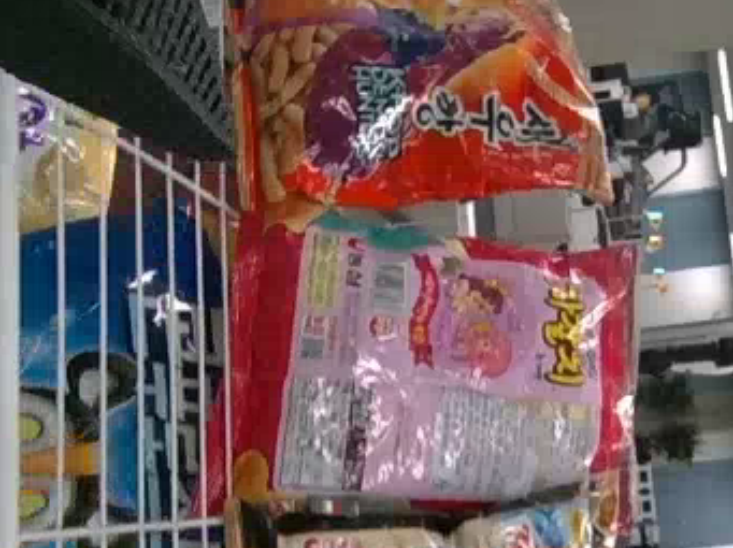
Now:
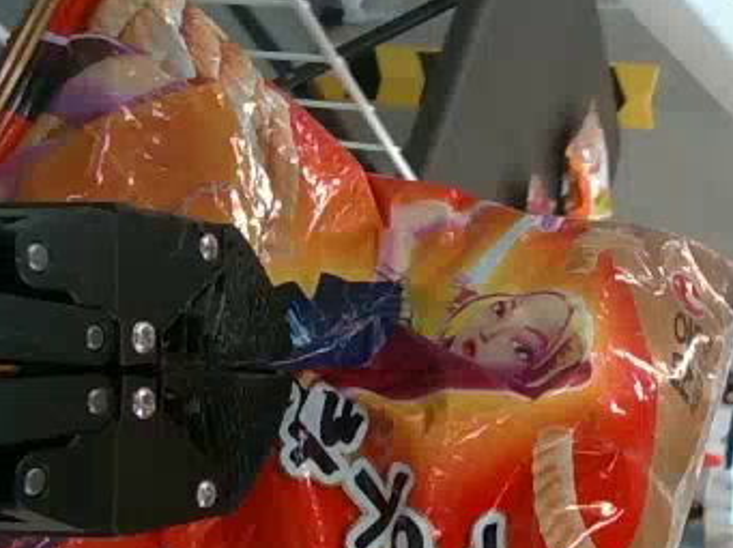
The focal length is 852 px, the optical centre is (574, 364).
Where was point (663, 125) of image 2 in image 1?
out of view
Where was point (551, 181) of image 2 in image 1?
out of view
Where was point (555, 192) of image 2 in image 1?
hidden
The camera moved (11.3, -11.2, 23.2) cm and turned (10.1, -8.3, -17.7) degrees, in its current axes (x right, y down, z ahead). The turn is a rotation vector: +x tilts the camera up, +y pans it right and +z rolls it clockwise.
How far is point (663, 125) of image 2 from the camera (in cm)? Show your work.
Same point in image 1: out of view, so can't triangulate
Depth ≈ 187.7 cm
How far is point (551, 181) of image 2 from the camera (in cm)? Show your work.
Same point in image 1: out of view, so can't triangulate
Depth ≈ 132.8 cm
